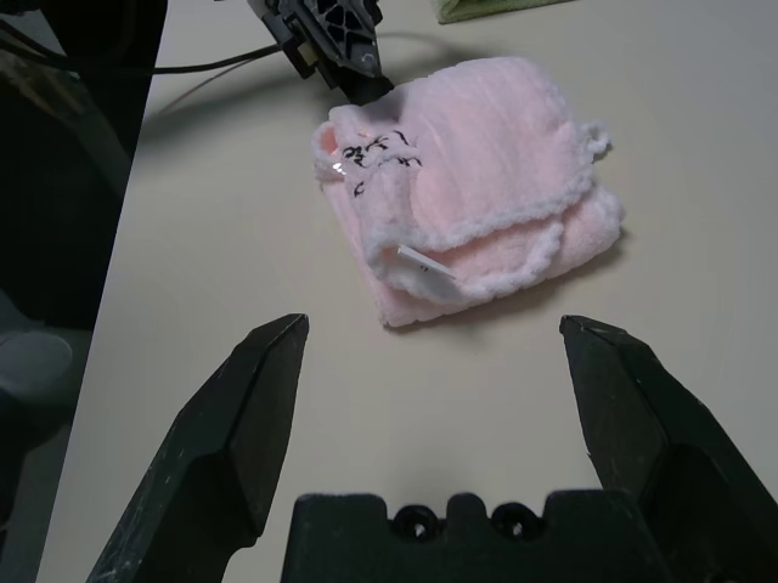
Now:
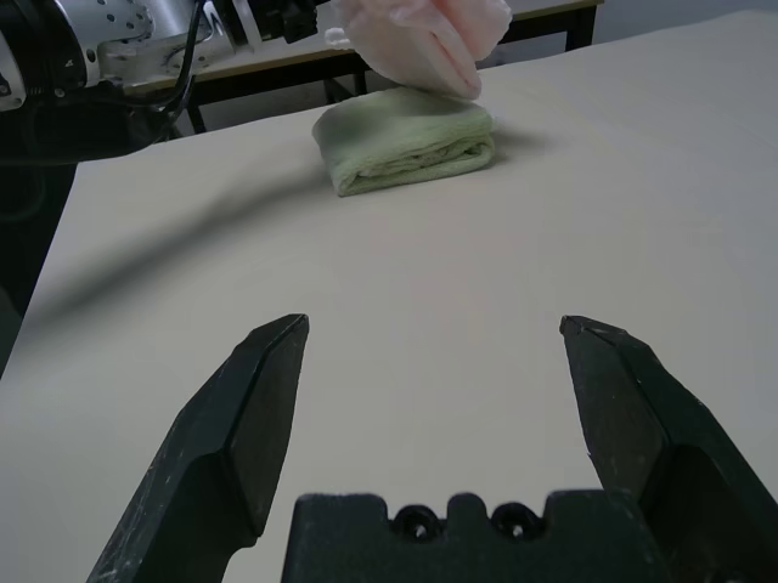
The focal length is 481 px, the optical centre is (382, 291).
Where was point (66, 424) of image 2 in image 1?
[184, 223]
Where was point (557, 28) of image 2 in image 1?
out of view
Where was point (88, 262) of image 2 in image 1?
[191, 86]
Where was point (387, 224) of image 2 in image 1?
[492, 52]
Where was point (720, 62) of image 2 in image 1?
out of view
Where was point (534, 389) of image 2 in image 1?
[636, 219]
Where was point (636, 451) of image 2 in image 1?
on the gripper
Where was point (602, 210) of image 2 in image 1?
[754, 39]
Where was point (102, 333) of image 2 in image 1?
[209, 149]
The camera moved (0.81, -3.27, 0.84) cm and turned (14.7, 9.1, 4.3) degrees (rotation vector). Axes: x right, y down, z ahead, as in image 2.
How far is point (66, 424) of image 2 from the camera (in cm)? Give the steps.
Match in image 1: (184, 223)
Lens distortion: small
Corrected for the turn = (184, 223) rotated by (-14.7, -9.1, -4.3) degrees = (87, 366)
Disparity in y = 366 - 424 = -58 px
Pixels from centre = 366 - 291 = 75 px
Depth = (focal length * move down - pixels from centre * move ahead) / disparity = (481 * (-3.27) - 75 * 0.84) / (-58) = (-1572.87 - 63) / (-58) = -1635.87 / (-58) = 28.2 cm
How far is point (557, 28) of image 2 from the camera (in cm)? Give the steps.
Match in image 1: out of view, so can't triangulate
Estimated depth: about 126.4 cm
